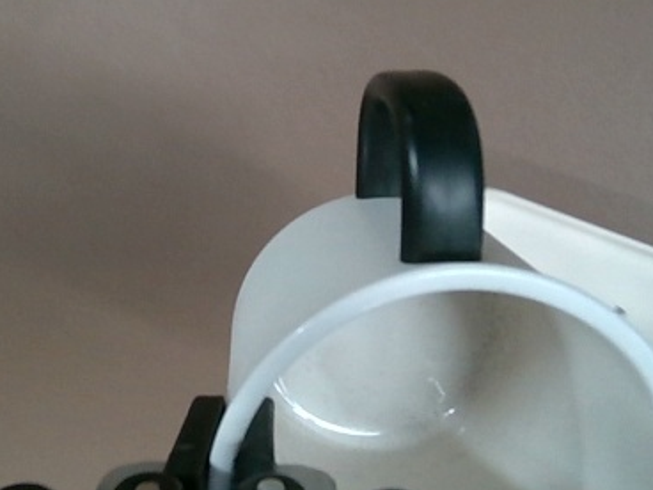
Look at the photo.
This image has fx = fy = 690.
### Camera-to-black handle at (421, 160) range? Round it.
12 cm

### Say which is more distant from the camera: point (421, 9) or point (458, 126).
point (421, 9)

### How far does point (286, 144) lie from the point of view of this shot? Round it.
39 cm

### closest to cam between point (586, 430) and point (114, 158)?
point (586, 430)

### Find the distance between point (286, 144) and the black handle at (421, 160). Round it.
28 cm

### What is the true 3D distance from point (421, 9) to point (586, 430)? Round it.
27 cm

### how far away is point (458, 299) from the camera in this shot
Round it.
20 cm

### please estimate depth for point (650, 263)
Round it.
38 cm

